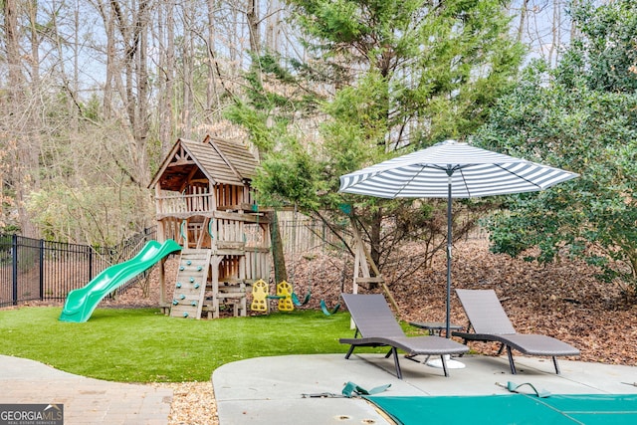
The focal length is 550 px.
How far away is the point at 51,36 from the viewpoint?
15469mm

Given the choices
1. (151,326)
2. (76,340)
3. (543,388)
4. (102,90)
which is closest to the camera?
(543,388)

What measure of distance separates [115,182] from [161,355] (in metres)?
11.1

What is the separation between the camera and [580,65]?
31.0 feet

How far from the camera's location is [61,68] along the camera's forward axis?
46.2 feet

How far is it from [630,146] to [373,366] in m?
4.67

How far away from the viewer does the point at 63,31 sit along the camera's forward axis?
638 inches

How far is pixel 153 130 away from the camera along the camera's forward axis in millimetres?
21688

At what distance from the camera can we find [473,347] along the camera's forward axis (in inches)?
308

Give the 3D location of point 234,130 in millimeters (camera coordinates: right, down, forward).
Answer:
(-2804, -2721, 18359)

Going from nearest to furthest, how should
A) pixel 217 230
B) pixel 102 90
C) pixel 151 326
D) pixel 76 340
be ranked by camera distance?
pixel 76 340
pixel 151 326
pixel 217 230
pixel 102 90

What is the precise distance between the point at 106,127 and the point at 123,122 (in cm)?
155

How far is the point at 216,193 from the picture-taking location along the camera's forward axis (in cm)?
1185

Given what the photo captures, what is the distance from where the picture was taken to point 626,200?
7.77 m

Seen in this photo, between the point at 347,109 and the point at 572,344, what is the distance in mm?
5552

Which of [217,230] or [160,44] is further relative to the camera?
[160,44]

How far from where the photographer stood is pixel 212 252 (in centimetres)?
1106

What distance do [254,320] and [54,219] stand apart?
10.3m

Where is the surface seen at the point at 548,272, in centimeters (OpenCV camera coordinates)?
(494, 128, 1180)

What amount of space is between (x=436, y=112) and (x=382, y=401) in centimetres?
725

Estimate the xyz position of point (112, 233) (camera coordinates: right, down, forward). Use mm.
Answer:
(-6333, 644, 16969)

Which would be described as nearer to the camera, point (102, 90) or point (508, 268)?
point (508, 268)
